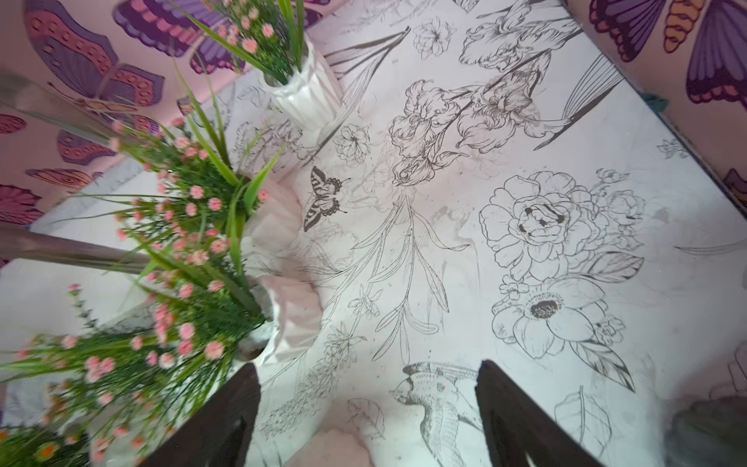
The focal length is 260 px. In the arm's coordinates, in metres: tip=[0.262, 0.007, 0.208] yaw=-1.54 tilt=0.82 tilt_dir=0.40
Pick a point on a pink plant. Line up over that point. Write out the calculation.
Pink plant: pixel (214, 349)
Where the gripper would land: (436, 335)
Gap right in the picture ≈ -0.132 m
Gap up in the picture ≈ -0.003 m
Picture right, in the arm's axes = (cos(yaw), sin(yaw)) = (cos(-1.54), sin(-1.54)) = (0.031, -1.000)
Picture up, in the arm's axes = (-sin(yaw), cos(yaw)) = (1.000, 0.031)
Move = gap right * picture right + gap up * picture up = -0.132 * (0.031, -1.000) + (-0.003) * (1.000, 0.031) = (-0.007, 0.132) m
New position = tip + move = (0.262, 0.007) + (-0.007, 0.132) = (0.255, 0.139) m
Distance to move = sqrt((-0.007)^2 + 0.132^2) = 0.132 m
Lined up before moving (within 0.02 m)? 0.132 >= 0.02, so no
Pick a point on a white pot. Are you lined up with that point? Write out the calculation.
White pot: pixel (309, 99)
Where the gripper would land: (436, 335)
Gap right in the picture ≈ -0.140 m
Gap up in the picture ≈ 0.274 m
Picture right, in the arm's axes = (cos(yaw), sin(yaw)) = (cos(-1.54), sin(-1.54)) = (0.031, -1.000)
Picture up, in the arm's axes = (-sin(yaw), cos(yaw)) = (1.000, 0.031)
Move = gap right * picture right + gap up * picture up = -0.140 * (0.031, -1.000) + 0.274 * (1.000, 0.031) = (0.270, 0.148) m
New position = tip + move = (0.262, 0.007) + (0.270, 0.148) = (0.532, 0.155) m
Distance to move = sqrt(0.270^2 + 0.148^2) = 0.308 m
Lined up (within 0.02 m)? 0.308 >= 0.02, so no
